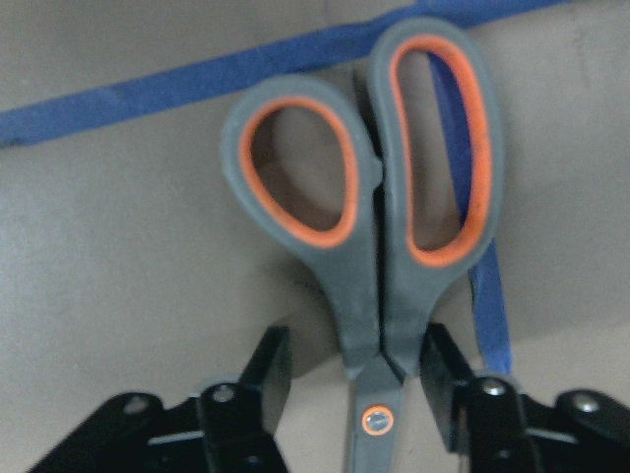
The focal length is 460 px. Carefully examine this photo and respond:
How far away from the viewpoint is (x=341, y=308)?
137mm

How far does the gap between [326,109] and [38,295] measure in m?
0.103

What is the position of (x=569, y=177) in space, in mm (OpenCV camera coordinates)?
(79, -18, 143)

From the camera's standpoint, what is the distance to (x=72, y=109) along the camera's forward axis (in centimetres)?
13.0

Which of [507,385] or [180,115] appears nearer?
[507,385]

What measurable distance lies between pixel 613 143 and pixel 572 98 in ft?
0.066

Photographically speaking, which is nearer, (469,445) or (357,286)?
(469,445)

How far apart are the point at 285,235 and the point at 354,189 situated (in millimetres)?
24

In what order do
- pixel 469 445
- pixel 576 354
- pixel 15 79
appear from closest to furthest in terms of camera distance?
pixel 469 445 → pixel 15 79 → pixel 576 354

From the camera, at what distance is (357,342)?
0.141m

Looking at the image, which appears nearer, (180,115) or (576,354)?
(180,115)

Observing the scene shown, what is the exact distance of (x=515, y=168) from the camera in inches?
5.57

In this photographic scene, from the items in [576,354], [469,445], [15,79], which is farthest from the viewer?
[576,354]

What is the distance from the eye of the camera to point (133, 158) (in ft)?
0.438

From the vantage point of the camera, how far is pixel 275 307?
144mm

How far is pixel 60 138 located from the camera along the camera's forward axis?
5.17 inches

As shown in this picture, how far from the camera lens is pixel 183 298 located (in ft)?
0.465

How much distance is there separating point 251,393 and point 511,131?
0.107 metres

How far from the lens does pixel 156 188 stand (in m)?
0.135

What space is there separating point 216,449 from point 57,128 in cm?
10.1

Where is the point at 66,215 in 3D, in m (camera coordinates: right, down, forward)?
(-0.075, -0.006, 0.135)

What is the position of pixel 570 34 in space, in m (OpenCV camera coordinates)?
(0.075, -0.060, 0.136)

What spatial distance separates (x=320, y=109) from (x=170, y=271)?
66 millimetres
